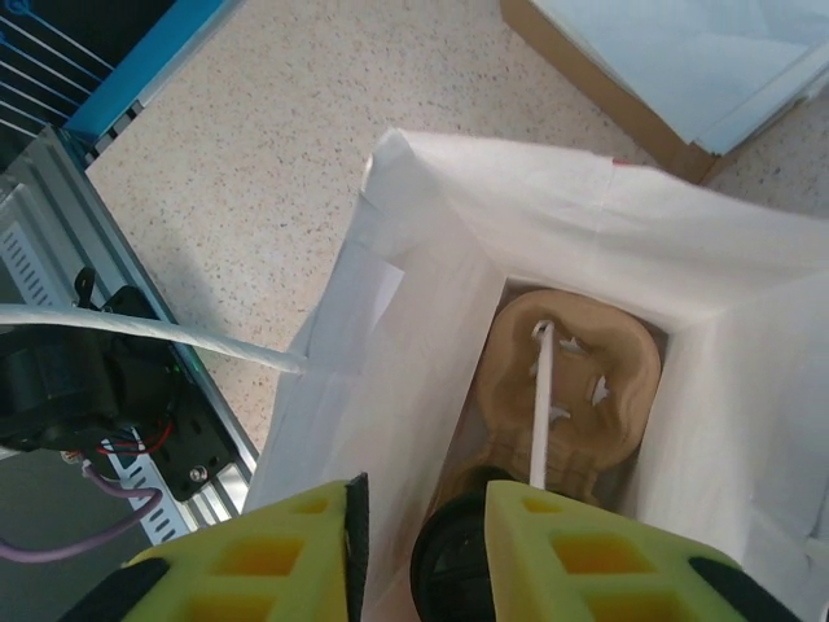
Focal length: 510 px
1. How far is the paper bag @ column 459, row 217 in front of your fingers, counting only the direction they point? Roughly is fine. Spell it out.
Twelve centimetres
2. Does the ray from the fingers go within 4 centimetres of the paper bag?
Yes
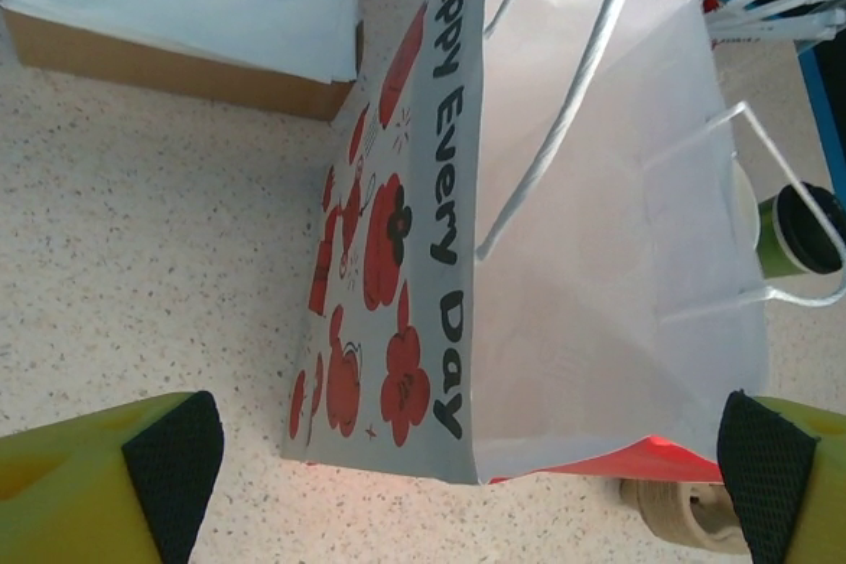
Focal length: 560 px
3. How far is the tan box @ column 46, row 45 in front of your fingers, counting only the direction they point? Roughly is fine. Spell it out.
Twenty-eight centimetres
